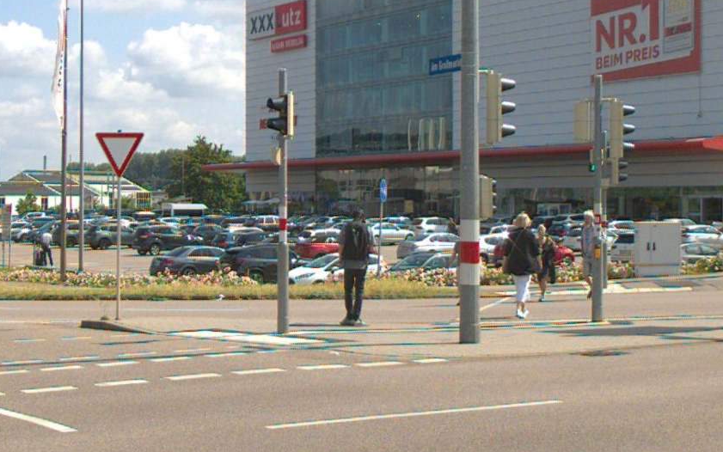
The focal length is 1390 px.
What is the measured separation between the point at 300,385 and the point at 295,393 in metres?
0.54

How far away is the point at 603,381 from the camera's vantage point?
41.1 feet

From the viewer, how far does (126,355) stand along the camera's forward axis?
16.2 m

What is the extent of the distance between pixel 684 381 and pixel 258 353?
204 inches

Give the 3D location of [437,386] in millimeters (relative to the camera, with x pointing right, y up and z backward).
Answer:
(660, -1349, -12365)

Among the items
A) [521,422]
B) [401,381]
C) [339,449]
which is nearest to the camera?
[339,449]

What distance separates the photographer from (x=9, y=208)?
67702mm

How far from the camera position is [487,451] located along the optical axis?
877 cm

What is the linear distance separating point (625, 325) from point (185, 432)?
10746mm

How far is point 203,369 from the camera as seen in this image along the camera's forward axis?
46.2ft

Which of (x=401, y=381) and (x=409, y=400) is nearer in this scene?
(x=409, y=400)

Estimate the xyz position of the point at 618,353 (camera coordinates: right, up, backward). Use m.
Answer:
(2.75, -1.31, -15.21)

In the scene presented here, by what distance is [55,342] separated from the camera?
18915 mm

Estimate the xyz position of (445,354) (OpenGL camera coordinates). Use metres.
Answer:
(0.91, -1.33, -15.29)

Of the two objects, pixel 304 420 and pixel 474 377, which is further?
pixel 474 377

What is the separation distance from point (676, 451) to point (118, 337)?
1213 centimetres

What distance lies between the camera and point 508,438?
9293 mm

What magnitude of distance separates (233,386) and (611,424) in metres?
3.90

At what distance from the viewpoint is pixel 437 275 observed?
124 ft

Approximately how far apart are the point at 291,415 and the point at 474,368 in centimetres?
371

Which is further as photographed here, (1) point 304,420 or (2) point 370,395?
(2) point 370,395

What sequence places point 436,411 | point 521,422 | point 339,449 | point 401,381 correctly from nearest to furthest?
point 339,449, point 521,422, point 436,411, point 401,381

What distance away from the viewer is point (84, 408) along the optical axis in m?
11.3
